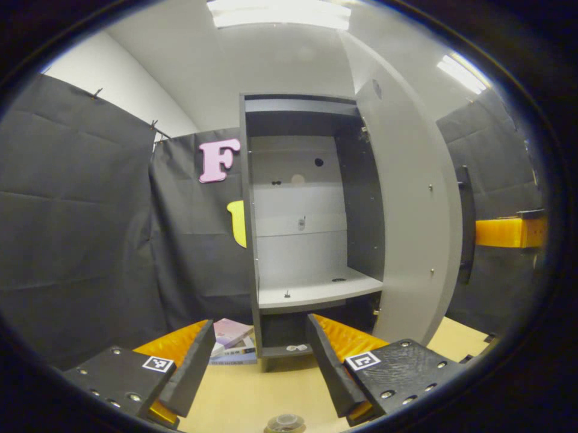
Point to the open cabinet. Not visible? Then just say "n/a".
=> (310, 240)
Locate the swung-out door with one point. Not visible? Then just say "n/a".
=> (410, 228)
